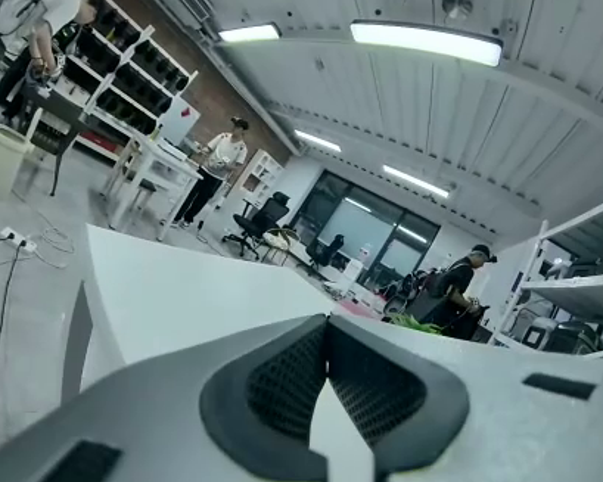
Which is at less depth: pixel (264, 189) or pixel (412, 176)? pixel (412, 176)
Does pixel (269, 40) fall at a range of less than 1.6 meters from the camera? no
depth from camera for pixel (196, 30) 2.51 meters
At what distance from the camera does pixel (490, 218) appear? 3.24 meters
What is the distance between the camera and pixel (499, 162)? 1.98 meters
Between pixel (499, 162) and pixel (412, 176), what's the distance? 1.34 meters
